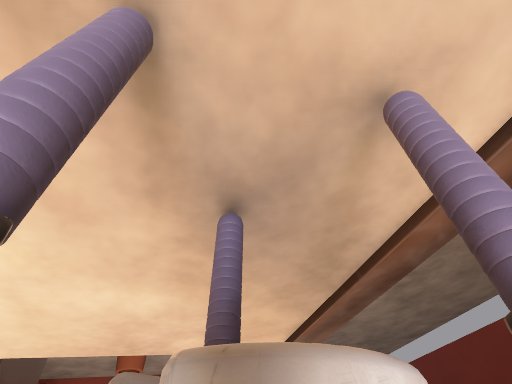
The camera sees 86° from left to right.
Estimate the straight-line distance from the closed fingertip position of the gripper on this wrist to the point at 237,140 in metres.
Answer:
0.014

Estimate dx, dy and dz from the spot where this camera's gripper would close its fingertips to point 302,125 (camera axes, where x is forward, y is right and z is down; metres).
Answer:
(0.007, 0.024, -0.006)

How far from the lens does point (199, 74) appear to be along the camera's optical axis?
4.78 inches

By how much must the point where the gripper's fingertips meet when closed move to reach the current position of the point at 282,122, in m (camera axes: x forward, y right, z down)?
(0.005, 0.013, -0.007)

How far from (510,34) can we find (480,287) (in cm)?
358.6

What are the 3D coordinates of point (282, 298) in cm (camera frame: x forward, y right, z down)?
(28.7, 2.8, 11.2)

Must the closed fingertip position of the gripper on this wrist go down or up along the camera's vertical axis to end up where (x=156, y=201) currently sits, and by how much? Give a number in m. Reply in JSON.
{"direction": "down", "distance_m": 0.036}

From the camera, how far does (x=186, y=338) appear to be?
33.5cm

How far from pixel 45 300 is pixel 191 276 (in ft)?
0.427

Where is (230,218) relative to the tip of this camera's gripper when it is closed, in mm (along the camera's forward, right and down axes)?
(33, -17, 46)

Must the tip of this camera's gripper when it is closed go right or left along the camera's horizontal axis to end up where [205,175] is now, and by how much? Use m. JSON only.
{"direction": "left", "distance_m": 0.031}

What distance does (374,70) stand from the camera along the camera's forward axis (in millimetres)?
129

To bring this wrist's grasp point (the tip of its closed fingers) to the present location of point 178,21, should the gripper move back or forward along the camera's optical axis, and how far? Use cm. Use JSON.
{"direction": "back", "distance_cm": 3.1}

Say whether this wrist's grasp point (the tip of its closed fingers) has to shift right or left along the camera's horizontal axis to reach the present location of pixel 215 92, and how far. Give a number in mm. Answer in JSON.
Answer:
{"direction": "left", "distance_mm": 20}

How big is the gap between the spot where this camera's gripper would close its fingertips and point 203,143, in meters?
0.030

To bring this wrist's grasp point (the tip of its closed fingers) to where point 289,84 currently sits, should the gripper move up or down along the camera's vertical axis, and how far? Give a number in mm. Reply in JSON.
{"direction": "up", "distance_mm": 21}

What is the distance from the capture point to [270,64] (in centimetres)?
12.2

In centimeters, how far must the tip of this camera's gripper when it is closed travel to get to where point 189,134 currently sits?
3.6

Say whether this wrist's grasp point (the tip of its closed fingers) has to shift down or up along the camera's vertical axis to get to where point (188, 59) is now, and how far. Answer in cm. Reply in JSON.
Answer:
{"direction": "up", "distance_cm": 2.7}

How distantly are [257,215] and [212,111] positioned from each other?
83 mm
